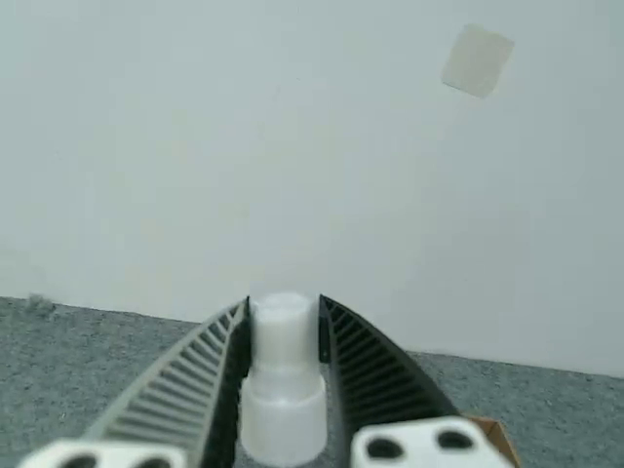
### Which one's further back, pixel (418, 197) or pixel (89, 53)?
Farther: pixel (418, 197)

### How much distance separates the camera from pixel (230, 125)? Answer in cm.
Close to 54.1 cm.

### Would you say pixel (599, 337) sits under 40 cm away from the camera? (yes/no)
No

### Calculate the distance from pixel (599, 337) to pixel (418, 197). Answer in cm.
That's roughly 40.0 cm.

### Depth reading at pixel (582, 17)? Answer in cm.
50.1 cm.

